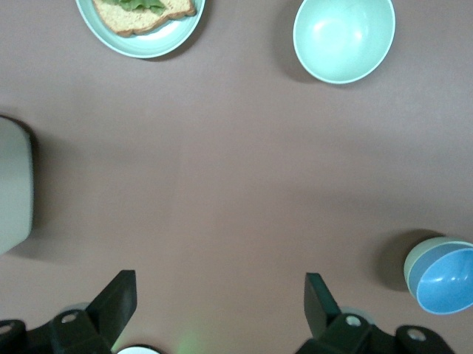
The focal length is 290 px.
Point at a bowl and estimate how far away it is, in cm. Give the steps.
Position in the image: (342, 37)
Endpoints: (293, 42), (392, 42)
Span in the image = 392 − 293 = 99 px
Physical span ≈ 13.5 cm
Distance = focal length × physical span ÷ span in the image = 290 × 13.5 ÷ 99 = 39.5 cm
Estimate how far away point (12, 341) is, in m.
0.09
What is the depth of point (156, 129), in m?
0.50
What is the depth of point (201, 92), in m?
0.47
